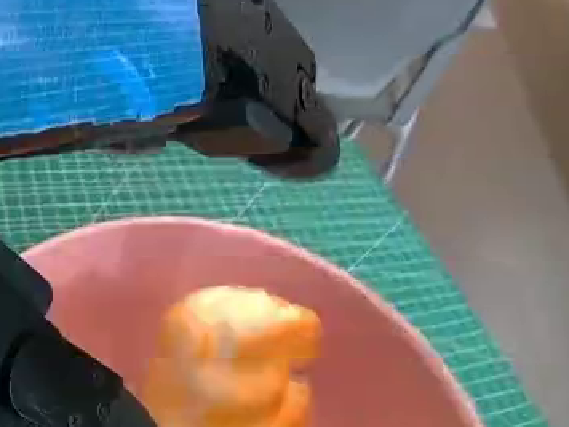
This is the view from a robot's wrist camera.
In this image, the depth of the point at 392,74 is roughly 103 cm.
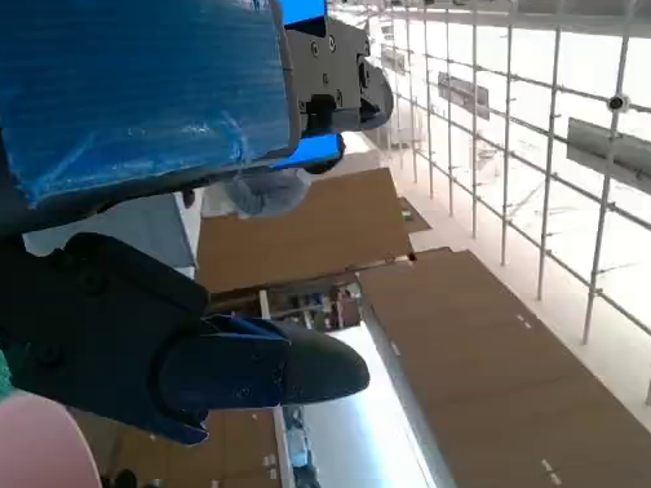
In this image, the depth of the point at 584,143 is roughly 323 cm.
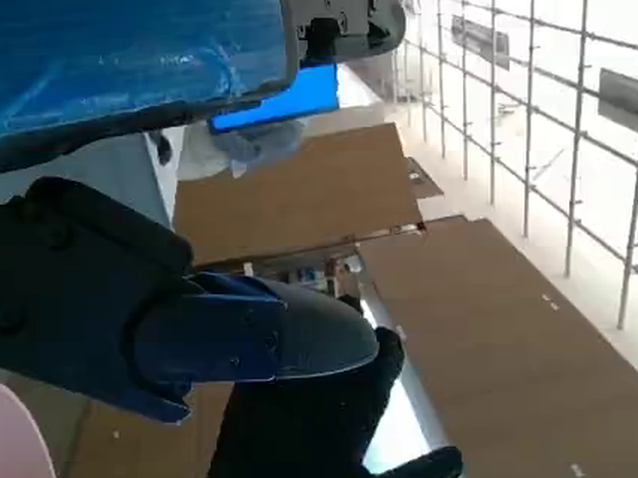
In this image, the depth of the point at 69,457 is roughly 243 cm.
